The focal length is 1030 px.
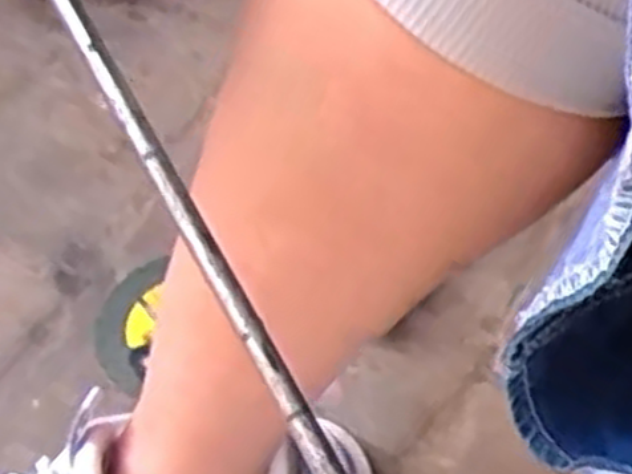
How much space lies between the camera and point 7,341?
601mm

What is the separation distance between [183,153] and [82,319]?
0.140m

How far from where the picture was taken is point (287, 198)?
0.300 metres

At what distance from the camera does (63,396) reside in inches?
23.42

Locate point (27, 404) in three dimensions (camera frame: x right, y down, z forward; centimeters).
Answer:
(-16.1, 9.4, 58.9)

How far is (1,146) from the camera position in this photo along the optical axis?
70.3cm

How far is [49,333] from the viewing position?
61.0cm

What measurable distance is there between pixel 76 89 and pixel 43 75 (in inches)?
1.18

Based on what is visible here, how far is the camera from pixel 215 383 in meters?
0.385

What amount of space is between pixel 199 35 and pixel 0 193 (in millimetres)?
186

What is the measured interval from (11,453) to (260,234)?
0.327 metres

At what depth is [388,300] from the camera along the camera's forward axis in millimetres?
347

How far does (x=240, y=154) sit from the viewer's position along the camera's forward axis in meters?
0.308

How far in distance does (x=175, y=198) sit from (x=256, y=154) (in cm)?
7.9

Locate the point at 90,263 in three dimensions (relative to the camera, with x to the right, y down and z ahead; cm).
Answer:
(-13.8, 1.7, 64.6)

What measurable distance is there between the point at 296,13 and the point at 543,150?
0.248ft

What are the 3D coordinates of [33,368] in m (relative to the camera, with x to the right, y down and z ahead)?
(-0.159, 0.075, 0.596)

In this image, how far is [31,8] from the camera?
2.604ft
